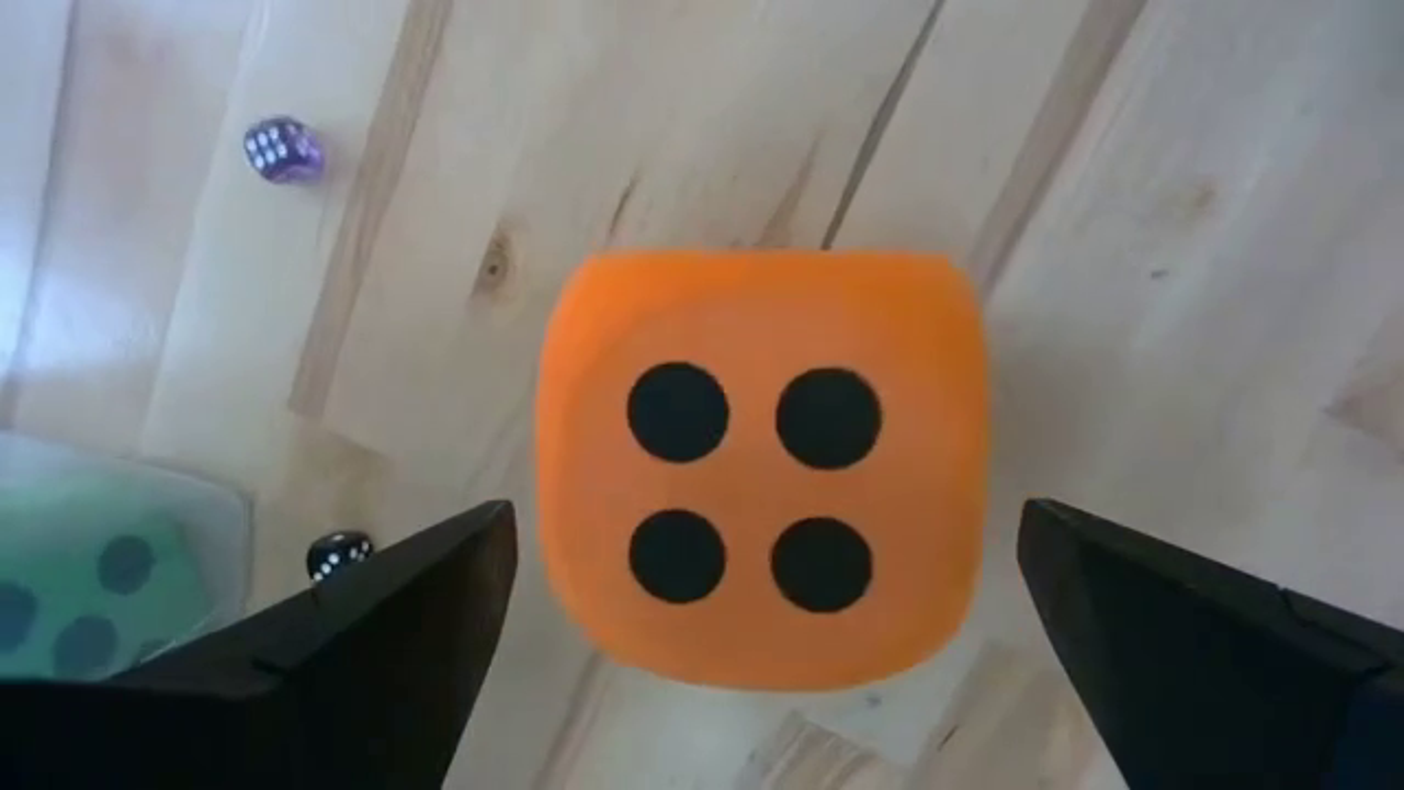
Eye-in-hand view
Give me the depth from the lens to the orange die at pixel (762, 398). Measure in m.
About 0.12 m
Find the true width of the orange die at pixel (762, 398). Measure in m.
About 0.08 m
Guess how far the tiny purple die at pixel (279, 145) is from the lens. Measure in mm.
About 189 mm
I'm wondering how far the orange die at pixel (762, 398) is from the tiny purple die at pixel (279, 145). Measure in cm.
About 16 cm
